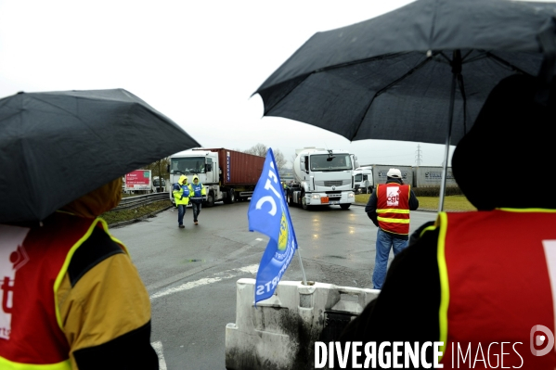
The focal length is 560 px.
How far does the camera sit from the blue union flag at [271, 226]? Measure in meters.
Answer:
3.549 m
